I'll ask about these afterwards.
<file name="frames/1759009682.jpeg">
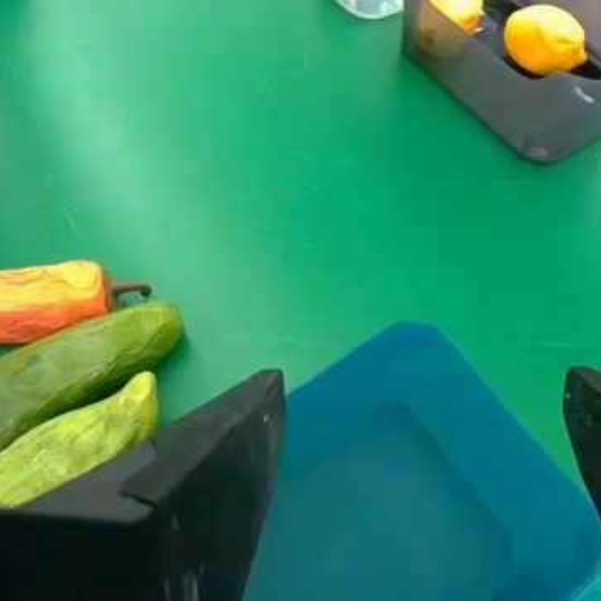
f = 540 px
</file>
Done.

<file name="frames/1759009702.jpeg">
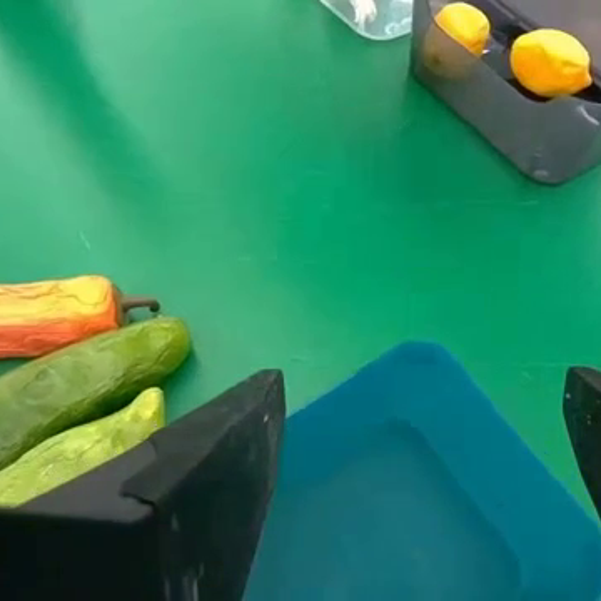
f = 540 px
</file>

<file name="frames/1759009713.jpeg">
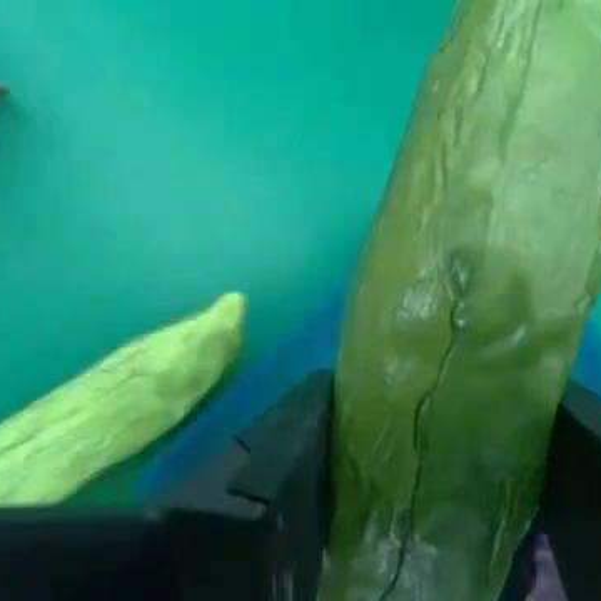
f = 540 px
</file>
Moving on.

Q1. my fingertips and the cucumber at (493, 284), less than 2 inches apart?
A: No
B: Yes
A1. B: Yes

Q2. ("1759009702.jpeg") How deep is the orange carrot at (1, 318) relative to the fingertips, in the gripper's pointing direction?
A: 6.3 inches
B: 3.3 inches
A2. A: 6.3 inches

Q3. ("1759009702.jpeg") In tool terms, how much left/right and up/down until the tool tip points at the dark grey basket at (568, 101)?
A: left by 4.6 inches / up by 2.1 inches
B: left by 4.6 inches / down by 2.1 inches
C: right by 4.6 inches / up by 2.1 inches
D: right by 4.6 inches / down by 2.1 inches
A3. C: right by 4.6 inches / up by 2.1 inches

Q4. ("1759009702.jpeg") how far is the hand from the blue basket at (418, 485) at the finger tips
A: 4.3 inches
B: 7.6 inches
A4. B: 7.6 inches

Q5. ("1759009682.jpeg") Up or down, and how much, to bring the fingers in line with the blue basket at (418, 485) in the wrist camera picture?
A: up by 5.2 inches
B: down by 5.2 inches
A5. B: down by 5.2 inches

